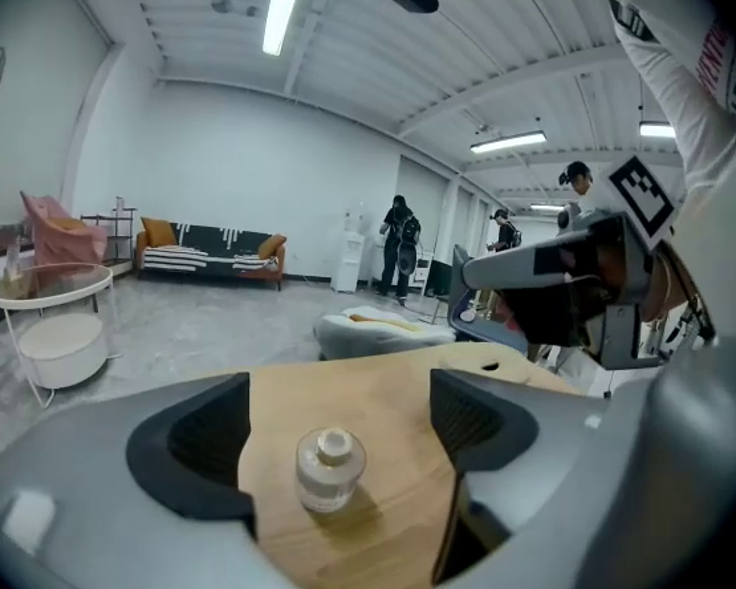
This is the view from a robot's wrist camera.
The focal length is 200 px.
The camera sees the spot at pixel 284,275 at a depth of 113.8 in.
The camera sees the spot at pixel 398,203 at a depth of 114.6 in.
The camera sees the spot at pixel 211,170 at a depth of 74.8 in.
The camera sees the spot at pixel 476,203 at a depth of 180.4 in.
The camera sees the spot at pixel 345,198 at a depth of 117.6 in.
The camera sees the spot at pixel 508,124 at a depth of 80.7 in.
